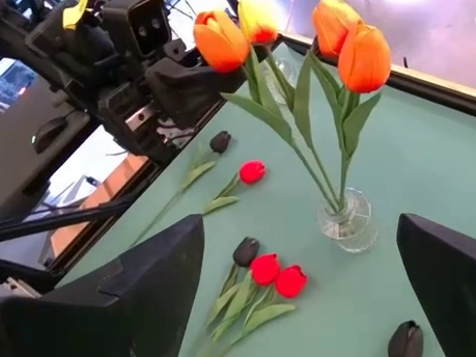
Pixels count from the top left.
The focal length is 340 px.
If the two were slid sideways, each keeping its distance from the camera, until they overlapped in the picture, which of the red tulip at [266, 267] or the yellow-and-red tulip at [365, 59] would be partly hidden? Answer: the red tulip
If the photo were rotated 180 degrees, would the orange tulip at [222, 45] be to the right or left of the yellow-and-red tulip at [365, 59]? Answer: right
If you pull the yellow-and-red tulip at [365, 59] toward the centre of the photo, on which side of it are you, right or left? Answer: left
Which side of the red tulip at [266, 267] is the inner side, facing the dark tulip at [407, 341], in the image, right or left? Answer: right
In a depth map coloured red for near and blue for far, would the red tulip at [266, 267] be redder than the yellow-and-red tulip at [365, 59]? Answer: no
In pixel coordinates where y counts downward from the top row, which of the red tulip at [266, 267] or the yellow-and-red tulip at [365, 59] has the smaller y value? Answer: the yellow-and-red tulip
